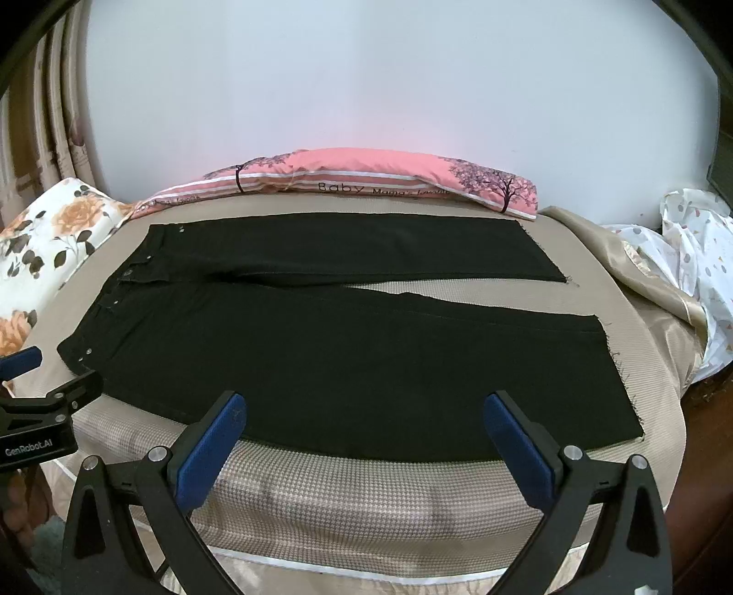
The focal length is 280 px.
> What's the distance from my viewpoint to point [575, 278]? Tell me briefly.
It's about 0.383 meters away.
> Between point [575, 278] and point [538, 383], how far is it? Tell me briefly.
Roughly 0.261 meters in a straight line.
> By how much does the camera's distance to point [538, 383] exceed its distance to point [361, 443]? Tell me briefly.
by 0.040 meters
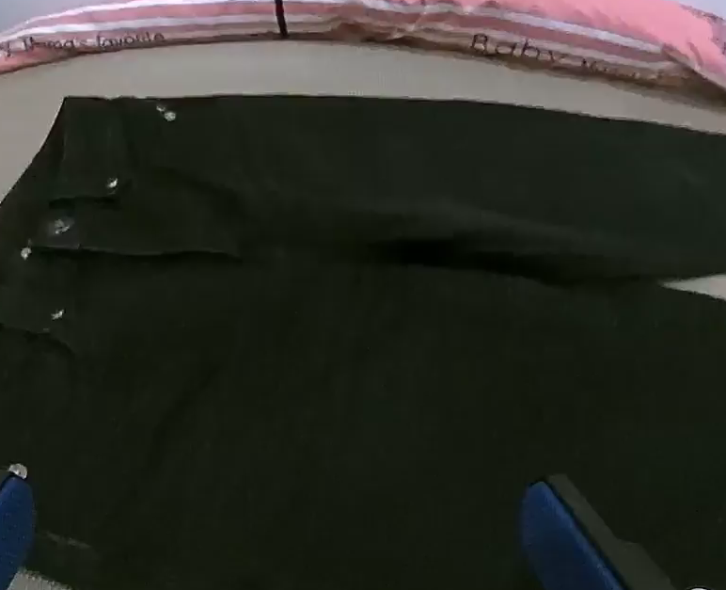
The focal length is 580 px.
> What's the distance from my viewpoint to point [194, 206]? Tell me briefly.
It's about 0.342 meters away.
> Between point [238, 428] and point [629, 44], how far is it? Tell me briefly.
Roughly 0.511 meters in a straight line.
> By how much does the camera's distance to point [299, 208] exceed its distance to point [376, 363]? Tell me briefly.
by 0.061 meters
